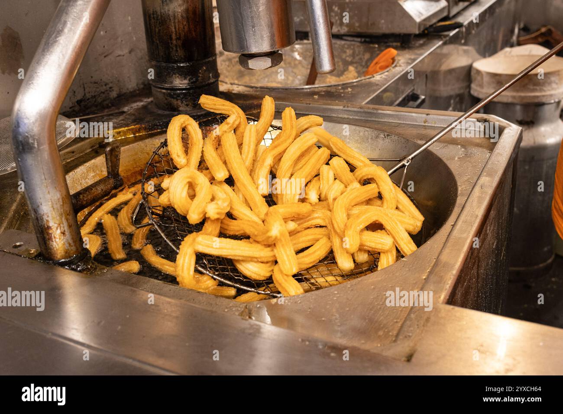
How wide is the churro dough strand seen at (242,176), so I know how far to open the claw? [centimeters] Number only.
=> 2.0
What's the distance to the metal mesh strainer seen at (223,264) from the camera position? [centimeters] Number only.
=> 106.6
I need the length of the pile of churros seen at (262,228). [centimeters] Number only.
=> 41.3
